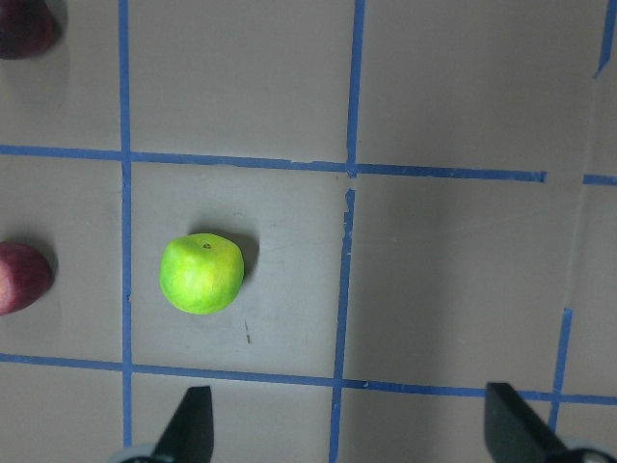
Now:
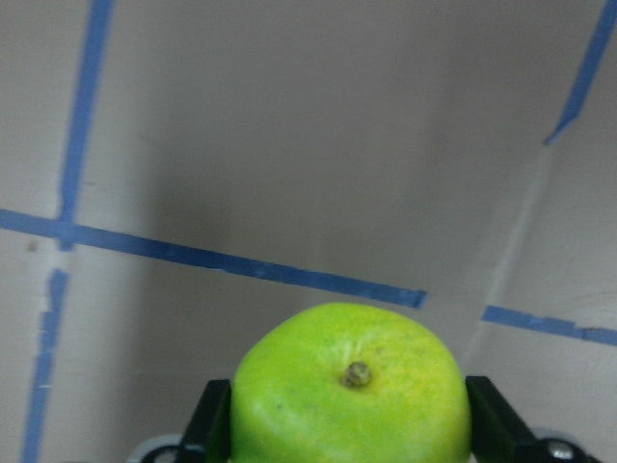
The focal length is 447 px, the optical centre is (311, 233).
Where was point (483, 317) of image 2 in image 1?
[583, 182]
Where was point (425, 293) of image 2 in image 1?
[546, 172]
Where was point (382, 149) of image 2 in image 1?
[507, 98]
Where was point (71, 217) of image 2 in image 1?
[354, 160]
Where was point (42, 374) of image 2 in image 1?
[344, 248]
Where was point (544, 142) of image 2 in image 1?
[596, 77]
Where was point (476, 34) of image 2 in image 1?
[547, 30]
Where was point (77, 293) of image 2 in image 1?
[360, 200]
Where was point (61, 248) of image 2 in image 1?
[351, 177]
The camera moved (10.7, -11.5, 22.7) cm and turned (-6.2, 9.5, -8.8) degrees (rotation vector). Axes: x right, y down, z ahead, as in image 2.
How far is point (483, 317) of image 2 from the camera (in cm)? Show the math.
Match in image 1: (583, 182)
Lens distortion: small
With the camera's turn undone = (583, 182) rotated by (6.2, -9.5, 8.8) degrees = (501, 173)
Disparity in y = 173 - 317 = -144 px
Pixels from centre = 173 - 233 = -60 px
Depth = (focal length × move down - pixels from centre × move ahead) / disparity = (447 × (-11.5) - (-60) × 22.7) / (-144) = (-5140.5 - (-1362)) / (-144) = -3778.5 / (-144) = 26.2 cm
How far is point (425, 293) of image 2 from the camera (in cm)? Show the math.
Match in image 1: (546, 172)
Lens distortion: small
With the camera's turn undone = (546, 172) rotated by (6.2, -9.5, 8.8) degrees = (471, 158)
Disparity in y = 158 - 293 = -135 px
Pixels from centre = 158 - 233 = -75 px
Depth = (focal length × move down - pixels from centre × move ahead) / disparity = (447 × (-11.5) - (-75) × 22.7) / (-135) = (-5140.5 - (-1702.5)) / (-135) = -3438 / (-135) = 25.5 cm
